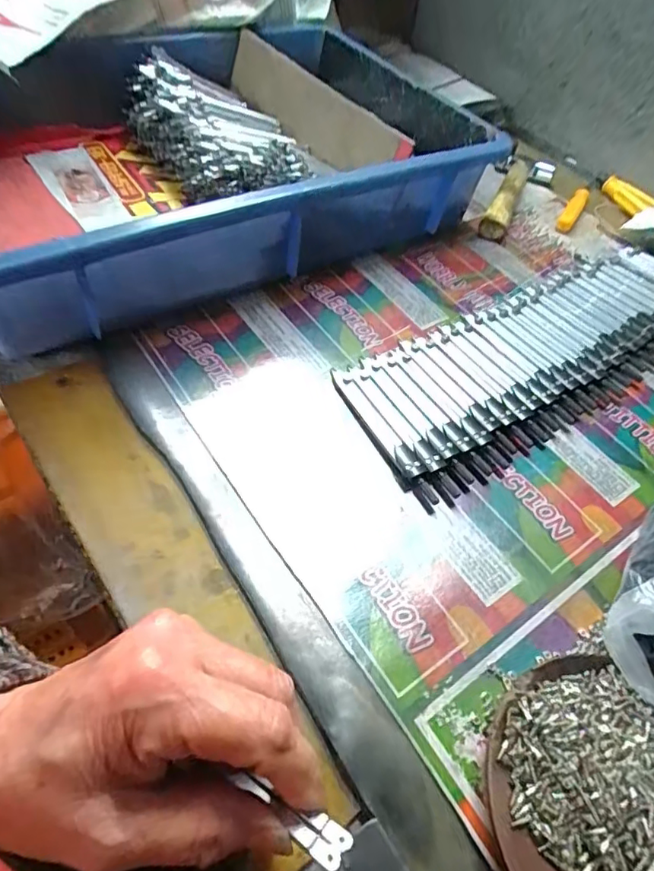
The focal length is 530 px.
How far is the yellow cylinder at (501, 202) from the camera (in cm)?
52.2
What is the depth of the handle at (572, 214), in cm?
53.1
